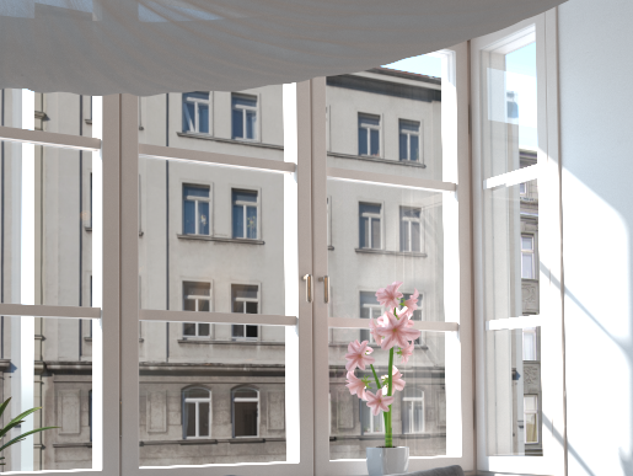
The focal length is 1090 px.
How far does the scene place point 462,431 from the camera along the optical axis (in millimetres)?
3997

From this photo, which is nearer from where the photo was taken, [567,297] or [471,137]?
[567,297]

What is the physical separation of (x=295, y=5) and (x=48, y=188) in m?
54.3

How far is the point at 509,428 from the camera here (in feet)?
99.3

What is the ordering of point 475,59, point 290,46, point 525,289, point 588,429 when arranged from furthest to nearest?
point 525,289 → point 475,59 → point 588,429 → point 290,46

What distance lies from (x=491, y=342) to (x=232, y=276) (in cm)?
3708

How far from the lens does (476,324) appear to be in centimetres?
408

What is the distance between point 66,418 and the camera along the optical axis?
52.0m

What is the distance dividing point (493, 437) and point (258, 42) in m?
16.2

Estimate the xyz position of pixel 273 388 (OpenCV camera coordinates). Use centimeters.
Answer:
(-210, 728, 5252)

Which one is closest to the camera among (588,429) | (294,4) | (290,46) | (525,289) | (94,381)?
(294,4)

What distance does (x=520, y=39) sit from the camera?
31063 mm

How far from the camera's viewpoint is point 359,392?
3691 millimetres

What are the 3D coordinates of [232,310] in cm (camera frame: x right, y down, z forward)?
(-408, 356, 5329)

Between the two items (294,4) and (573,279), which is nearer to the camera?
(294,4)

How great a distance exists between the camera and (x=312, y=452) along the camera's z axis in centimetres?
368

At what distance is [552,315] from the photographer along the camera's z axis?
3704 millimetres

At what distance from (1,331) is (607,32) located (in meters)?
54.0

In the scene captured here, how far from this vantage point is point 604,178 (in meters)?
3.56

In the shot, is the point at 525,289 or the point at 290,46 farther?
the point at 525,289

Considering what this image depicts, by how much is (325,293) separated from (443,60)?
3053 centimetres

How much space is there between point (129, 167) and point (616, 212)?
1.56 m

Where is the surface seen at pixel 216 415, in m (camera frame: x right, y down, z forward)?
(-4.83, 8.56, 52.27)
